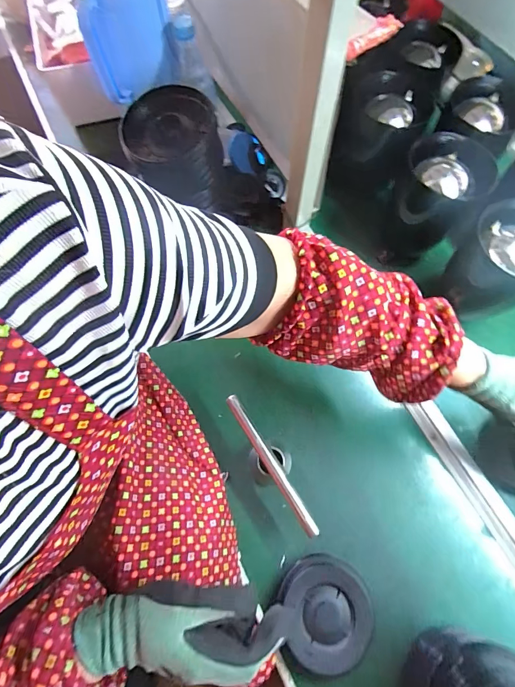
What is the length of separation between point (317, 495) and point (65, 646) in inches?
13.15

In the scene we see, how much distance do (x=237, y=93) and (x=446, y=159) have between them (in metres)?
0.43

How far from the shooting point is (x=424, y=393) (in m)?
0.37

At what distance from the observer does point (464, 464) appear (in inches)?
21.29

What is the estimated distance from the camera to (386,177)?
2.013 feet

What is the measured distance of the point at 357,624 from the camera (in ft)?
1.50

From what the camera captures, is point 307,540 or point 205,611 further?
point 307,540

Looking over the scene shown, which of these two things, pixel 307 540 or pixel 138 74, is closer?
pixel 307 540

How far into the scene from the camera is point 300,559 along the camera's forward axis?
1.614 feet

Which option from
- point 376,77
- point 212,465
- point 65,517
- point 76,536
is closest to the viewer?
point 65,517

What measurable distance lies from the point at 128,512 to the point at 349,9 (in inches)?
21.59

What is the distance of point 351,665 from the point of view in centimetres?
43.9

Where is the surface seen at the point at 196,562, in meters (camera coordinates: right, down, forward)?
(-0.065, 0.233, 0.393)

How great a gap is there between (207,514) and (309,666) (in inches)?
8.48

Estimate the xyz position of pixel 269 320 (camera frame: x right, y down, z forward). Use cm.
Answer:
(1.2, -2.3, 33.8)

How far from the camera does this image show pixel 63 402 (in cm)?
23.7

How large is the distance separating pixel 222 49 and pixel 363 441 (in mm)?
774

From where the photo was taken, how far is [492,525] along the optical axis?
0.51 m

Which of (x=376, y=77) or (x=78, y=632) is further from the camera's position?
(x=376, y=77)

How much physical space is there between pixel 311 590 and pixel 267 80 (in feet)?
2.54

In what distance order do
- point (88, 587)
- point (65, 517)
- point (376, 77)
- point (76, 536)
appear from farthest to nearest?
point (376, 77)
point (88, 587)
point (76, 536)
point (65, 517)

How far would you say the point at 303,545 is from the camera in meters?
0.50

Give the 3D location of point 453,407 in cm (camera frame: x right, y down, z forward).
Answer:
(35.7, 11.5, 64.2)
